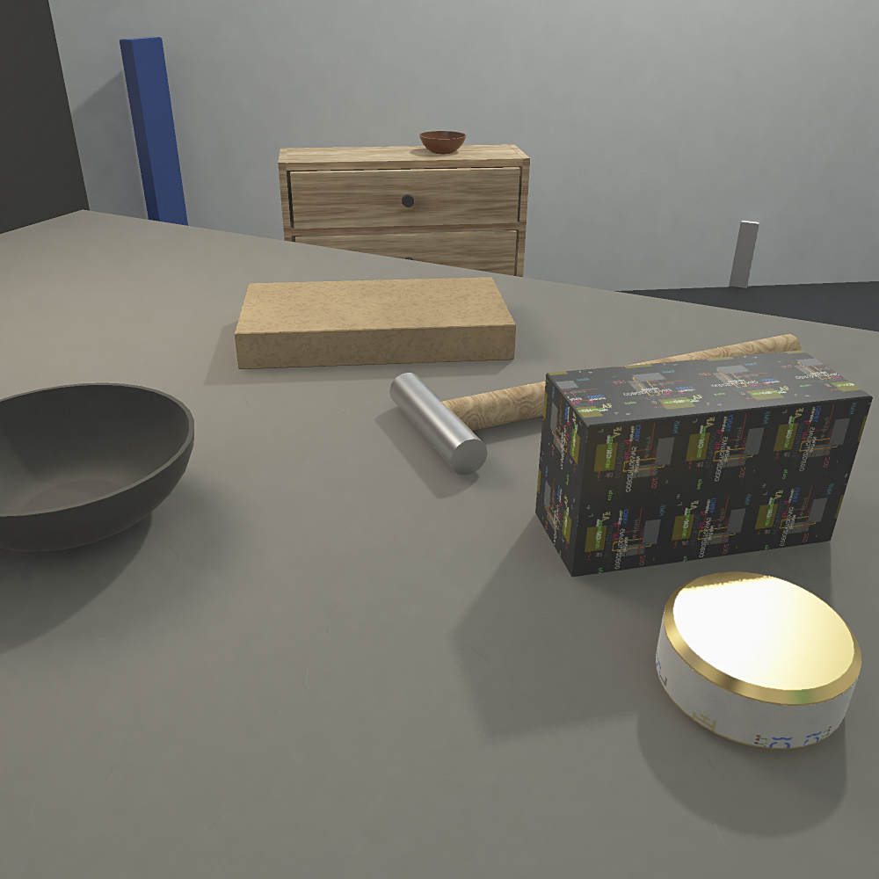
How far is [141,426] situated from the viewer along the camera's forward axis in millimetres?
550

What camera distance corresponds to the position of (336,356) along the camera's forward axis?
2.282 feet

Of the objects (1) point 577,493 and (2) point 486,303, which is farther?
(2) point 486,303

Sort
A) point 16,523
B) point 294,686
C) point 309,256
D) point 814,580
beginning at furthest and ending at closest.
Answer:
1. point 309,256
2. point 814,580
3. point 16,523
4. point 294,686

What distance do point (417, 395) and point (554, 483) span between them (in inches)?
6.28

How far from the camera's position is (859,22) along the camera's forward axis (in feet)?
9.221

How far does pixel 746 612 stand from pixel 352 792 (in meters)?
0.193

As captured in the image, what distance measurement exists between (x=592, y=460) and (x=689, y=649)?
10.5 centimetres

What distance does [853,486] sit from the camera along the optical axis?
544 millimetres

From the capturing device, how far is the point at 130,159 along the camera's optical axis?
272.3cm

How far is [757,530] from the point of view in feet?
1.553

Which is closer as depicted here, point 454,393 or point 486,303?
point 454,393

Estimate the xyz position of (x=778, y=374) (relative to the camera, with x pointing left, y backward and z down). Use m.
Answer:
(-0.189, -0.467, -0.037)

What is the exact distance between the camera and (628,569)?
46.6cm

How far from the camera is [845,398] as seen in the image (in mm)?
441

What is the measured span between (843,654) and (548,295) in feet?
1.811

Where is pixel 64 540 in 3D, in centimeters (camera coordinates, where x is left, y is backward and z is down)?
(19.8, -44.1, 5.3)
